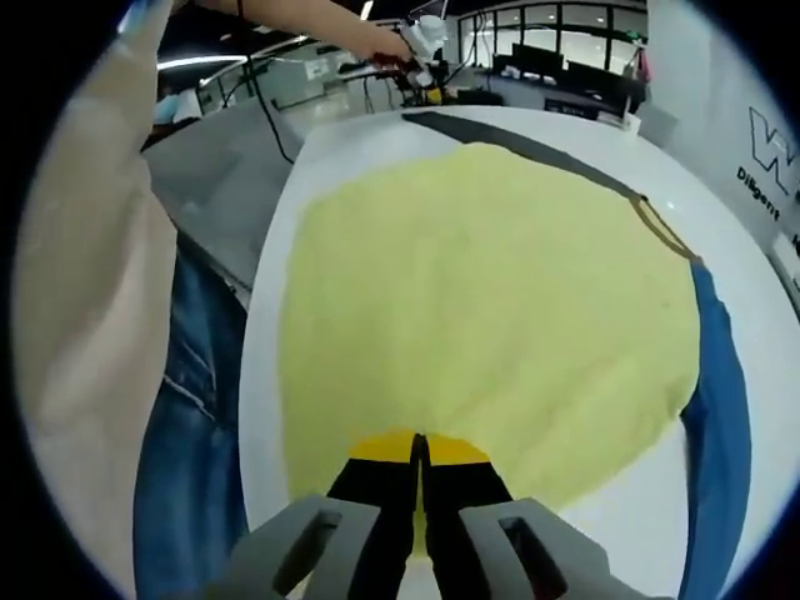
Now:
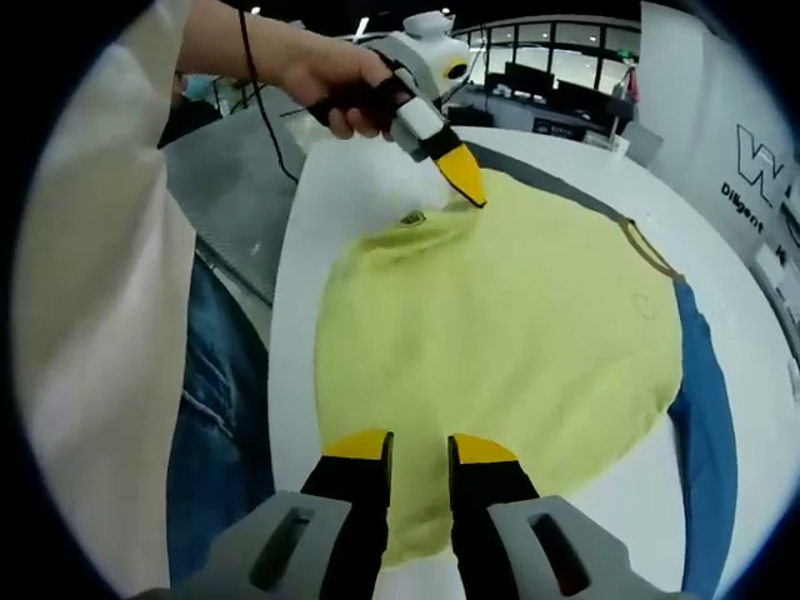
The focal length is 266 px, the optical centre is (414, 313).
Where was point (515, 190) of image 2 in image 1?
[517, 166]
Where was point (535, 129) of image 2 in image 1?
[546, 109]
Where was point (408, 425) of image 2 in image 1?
[379, 418]
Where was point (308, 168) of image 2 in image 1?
[303, 150]
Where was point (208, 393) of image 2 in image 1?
[188, 378]
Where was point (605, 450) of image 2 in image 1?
[604, 456]
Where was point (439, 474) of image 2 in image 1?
hidden
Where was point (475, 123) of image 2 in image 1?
[482, 102]
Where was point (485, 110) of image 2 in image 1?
[495, 92]
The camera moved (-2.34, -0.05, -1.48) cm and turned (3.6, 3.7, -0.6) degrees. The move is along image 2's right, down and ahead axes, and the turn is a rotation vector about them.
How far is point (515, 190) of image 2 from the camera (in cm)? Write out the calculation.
Match in image 1: (517, 166)
Lens distortion: too large to triangulate
Estimated depth ~ 31.2 cm
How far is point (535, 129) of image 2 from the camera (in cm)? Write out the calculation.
Match in image 1: (546, 109)
Lens distortion: too large to triangulate
Estimated depth ~ 162.1 cm
